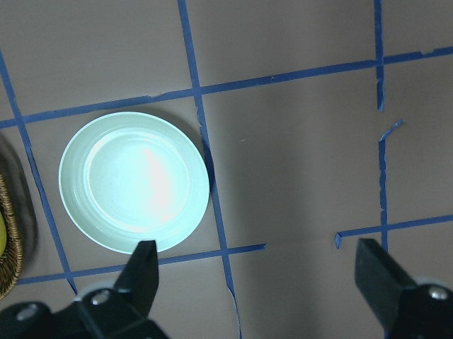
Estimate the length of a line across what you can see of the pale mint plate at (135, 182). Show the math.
Real span ≈ 19.8 cm
Opposite edges: (58, 182), (209, 182)
Span in the image = 209 - 58 = 151 px
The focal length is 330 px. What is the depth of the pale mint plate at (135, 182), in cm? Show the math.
Distance from the camera = focal length · real span / span in the image = 330 · 19.8 / 151 = 43.3 cm
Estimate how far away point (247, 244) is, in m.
0.491
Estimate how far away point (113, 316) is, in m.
0.091
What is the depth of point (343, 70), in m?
0.426
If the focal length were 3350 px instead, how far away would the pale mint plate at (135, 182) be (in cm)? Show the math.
Distance from the camera = focal length · real span / span in the image = 3350 · 19.8 / 151 = 439.3 cm
